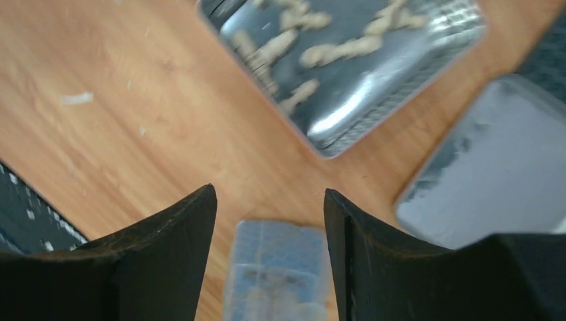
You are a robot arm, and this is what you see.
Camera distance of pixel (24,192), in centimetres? 31.3
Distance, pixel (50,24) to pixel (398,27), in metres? 0.333
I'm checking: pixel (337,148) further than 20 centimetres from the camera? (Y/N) Y.
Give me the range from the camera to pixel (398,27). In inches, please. 10.5
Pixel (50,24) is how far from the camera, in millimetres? 273
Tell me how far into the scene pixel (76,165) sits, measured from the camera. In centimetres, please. 30.5
